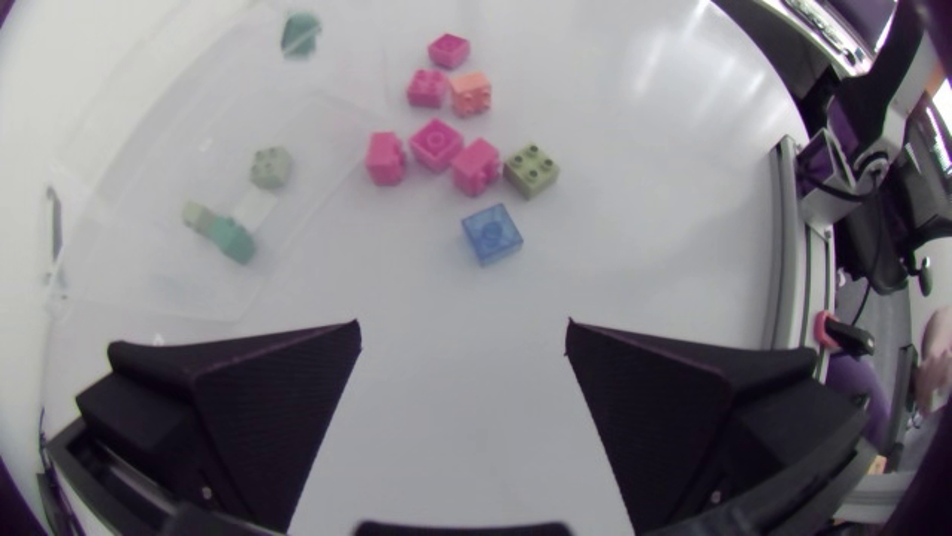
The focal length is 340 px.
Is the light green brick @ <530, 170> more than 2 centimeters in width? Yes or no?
Yes

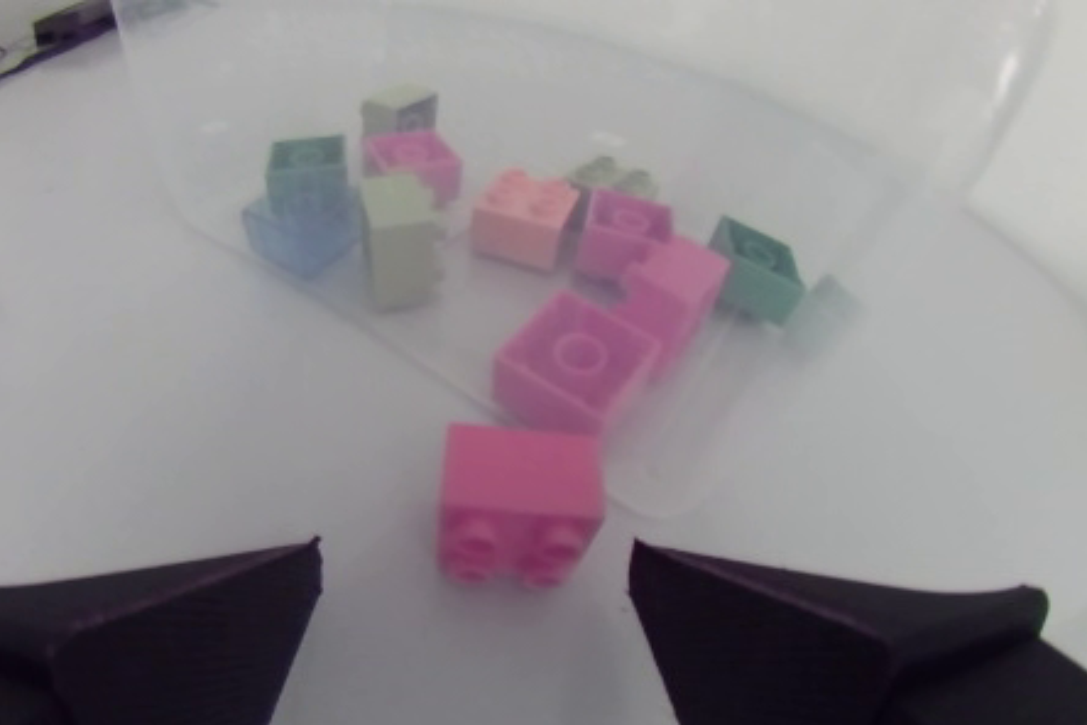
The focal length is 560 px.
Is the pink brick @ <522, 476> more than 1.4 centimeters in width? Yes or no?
Yes

